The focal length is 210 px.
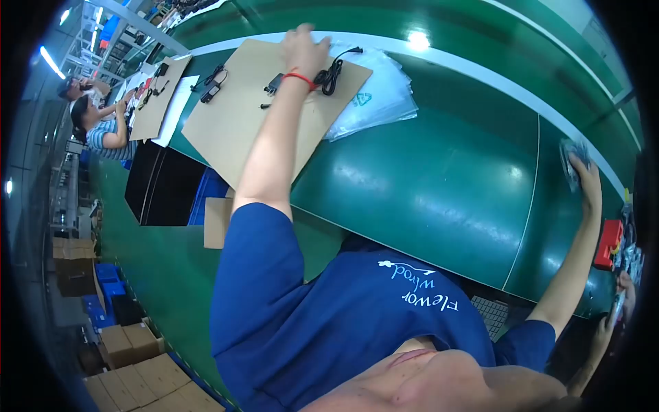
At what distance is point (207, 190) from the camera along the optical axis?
45.35 inches

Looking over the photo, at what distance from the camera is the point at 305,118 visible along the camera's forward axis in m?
0.413

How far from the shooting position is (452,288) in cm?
25.3

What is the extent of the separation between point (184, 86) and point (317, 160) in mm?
689

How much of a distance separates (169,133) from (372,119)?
2.365 ft

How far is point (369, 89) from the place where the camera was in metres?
0.381

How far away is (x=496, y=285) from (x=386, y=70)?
0.489 meters

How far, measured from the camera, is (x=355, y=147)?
0.381m

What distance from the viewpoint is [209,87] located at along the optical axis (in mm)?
509

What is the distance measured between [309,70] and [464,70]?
0.347 metres

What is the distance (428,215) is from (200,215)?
1.280 metres

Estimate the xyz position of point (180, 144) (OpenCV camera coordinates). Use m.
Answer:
(-0.504, -0.189, 0.568)

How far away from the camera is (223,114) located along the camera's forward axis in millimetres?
514

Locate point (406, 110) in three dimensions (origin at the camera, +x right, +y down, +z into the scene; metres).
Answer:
(0.149, -0.172, 0.362)

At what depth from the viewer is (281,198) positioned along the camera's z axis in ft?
0.994

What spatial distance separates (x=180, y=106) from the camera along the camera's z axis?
23.26 inches

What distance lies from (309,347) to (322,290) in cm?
6.5

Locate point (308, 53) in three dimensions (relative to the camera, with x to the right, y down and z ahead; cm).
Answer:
(-3.4, -23.8, 28.2)
